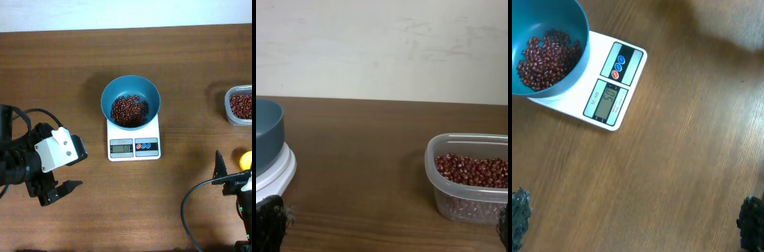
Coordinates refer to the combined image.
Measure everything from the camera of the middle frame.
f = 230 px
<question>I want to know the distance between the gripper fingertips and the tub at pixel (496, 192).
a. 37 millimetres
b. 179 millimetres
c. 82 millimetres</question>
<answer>b</answer>
